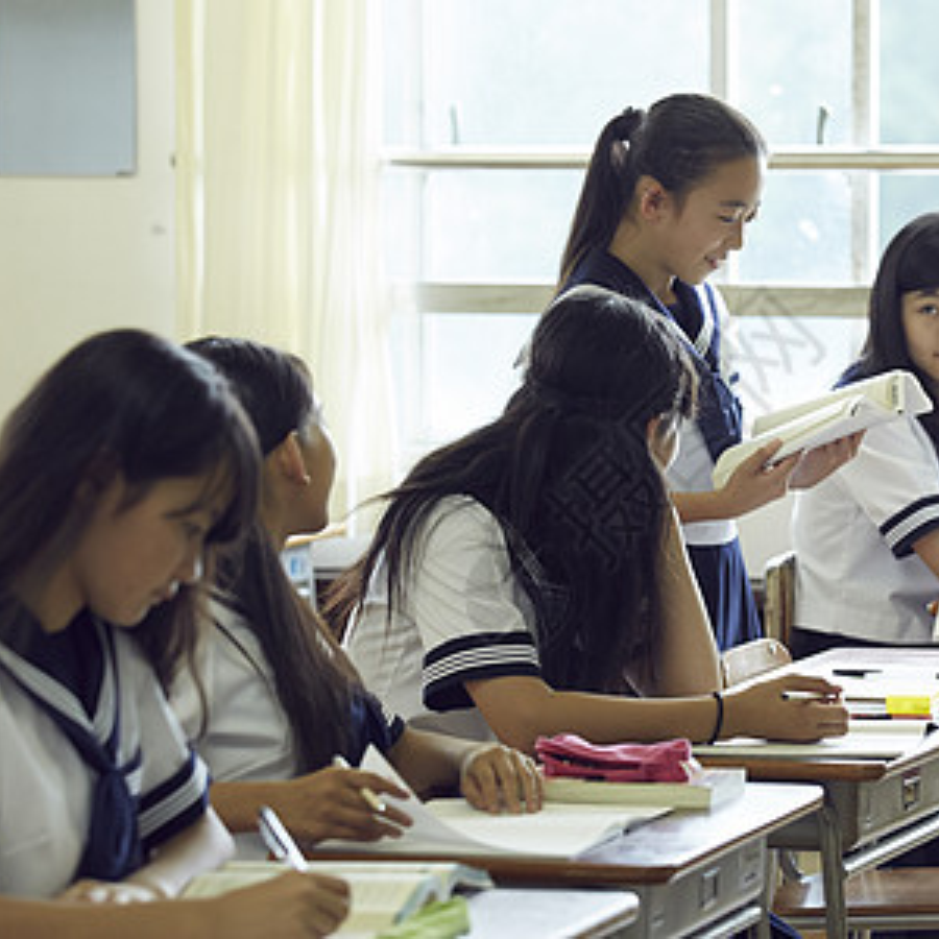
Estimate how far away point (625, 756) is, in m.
3.619
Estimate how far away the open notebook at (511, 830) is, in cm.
326.8
